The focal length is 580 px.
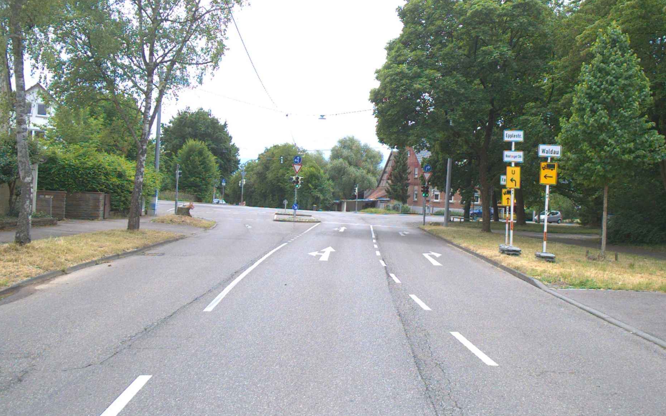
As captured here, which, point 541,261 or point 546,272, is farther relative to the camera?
point 541,261

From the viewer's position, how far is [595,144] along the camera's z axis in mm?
17548

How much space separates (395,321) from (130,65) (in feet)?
43.8

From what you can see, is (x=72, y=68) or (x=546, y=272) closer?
(x=546, y=272)

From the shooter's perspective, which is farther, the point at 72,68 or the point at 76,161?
the point at 76,161

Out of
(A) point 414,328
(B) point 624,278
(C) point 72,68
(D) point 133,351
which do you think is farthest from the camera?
(C) point 72,68

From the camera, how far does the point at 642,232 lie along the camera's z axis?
27496 mm

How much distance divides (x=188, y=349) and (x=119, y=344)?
2.44 ft

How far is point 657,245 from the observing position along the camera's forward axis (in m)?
26.2

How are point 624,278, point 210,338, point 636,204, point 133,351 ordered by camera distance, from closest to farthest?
point 133,351 → point 210,338 → point 624,278 → point 636,204

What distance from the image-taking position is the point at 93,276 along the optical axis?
11410 mm

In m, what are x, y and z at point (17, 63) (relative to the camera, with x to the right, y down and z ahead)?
(-6.70, -2.92, 12.47)

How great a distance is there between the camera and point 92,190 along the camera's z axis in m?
27.2

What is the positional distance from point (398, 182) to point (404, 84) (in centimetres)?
4962

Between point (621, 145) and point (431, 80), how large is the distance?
14.2 m

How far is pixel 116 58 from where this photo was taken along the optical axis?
1715 cm

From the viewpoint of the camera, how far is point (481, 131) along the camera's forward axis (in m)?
36.2

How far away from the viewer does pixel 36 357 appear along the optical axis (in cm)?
574

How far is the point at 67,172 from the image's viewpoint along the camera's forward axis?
26.5 meters

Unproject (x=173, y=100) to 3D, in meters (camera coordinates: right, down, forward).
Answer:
(-5.97, -3.81, 21.79)

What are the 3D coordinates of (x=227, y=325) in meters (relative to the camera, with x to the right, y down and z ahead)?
(-1.31, 1.40, 7.26)

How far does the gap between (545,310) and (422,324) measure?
2.60 m

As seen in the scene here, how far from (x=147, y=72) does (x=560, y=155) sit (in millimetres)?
13469
